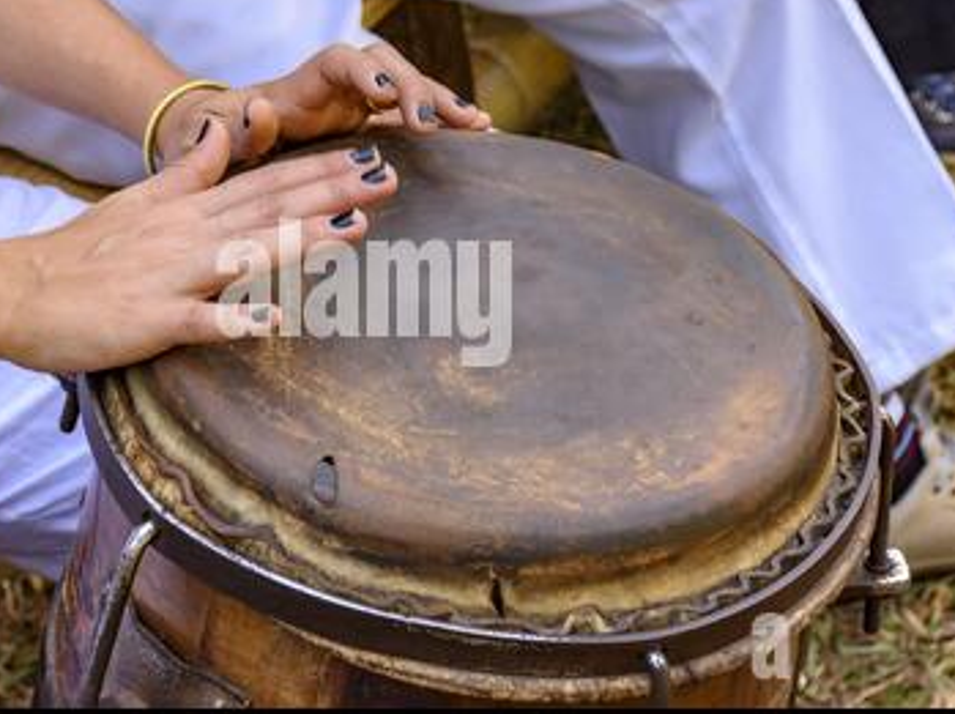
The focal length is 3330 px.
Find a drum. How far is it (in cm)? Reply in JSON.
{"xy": [491, 469], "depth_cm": 129.3}
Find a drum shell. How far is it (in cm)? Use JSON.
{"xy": [285, 660], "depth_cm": 131.7}
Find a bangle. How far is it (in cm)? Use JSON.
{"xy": [162, 113], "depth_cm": 154.1}
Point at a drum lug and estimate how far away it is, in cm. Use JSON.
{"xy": [879, 551], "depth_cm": 142.0}
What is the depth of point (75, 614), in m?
1.45
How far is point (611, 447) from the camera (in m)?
1.30
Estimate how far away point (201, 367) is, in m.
1.34
